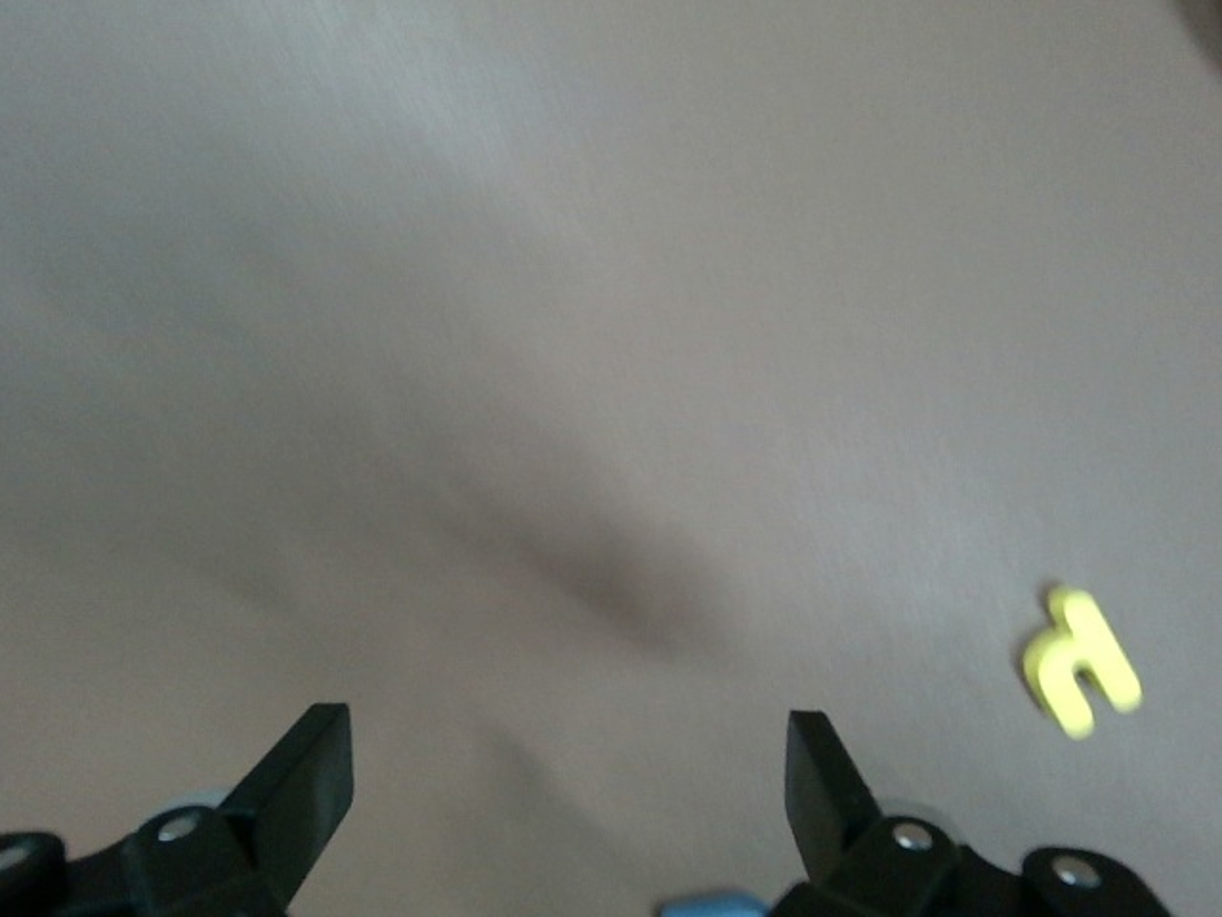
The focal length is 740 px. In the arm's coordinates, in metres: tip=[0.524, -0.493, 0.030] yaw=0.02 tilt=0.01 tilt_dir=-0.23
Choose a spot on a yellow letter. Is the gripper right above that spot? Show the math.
Yellow letter: at (1079, 640)
Going straight down, the gripper lands at: (578, 680)
Error right in the image ≈ 0.132 m
Error up in the image ≈ 0.011 m
Image right, in the arm's axes = (cos(yaw), sin(yaw)) = (cos(0.02), sin(0.02)) = (1.000, 0.020)
Image up, in the arm's axes = (-sin(yaw), cos(yaw)) = (-0.020, 1.000)
Move = error right · image right + error up · image up = 0.132 · (1.000, 0.020) + 0.011 · (-0.020, 1.000) = (0.132, 0.014) m
New position = tip + move = (0.524, -0.493) + (0.132, 0.014) = (0.656, -0.479) m
Distance to move = √(0.132² + 0.014²) = 0.133 m
Lined up (within 0.02 m)? 0.133 ≥ 0.02, so no
